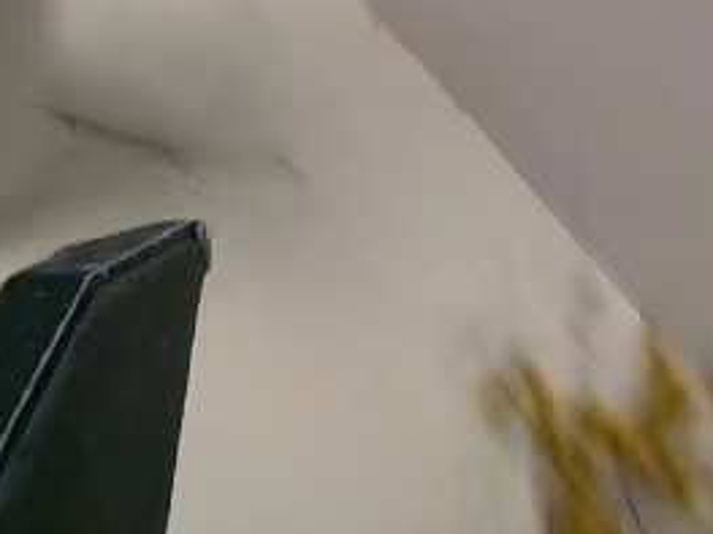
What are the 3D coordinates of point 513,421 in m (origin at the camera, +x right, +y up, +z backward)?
(0.053, -0.051, -0.362)

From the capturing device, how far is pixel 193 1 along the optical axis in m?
0.41

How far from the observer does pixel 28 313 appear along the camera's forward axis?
0.08m

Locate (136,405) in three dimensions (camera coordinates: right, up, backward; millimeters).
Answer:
(-17, -10, -85)

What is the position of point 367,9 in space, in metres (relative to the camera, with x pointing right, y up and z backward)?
(0.005, 0.109, -0.445)

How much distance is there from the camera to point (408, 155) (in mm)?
411

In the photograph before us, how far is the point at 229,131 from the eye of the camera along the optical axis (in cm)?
38.3

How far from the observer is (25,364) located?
73 millimetres

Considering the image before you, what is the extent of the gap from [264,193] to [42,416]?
1.012 feet

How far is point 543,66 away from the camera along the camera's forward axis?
46.0 centimetres

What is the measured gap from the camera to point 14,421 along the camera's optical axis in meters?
0.07

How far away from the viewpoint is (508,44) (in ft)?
1.51

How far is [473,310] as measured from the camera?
38.2cm
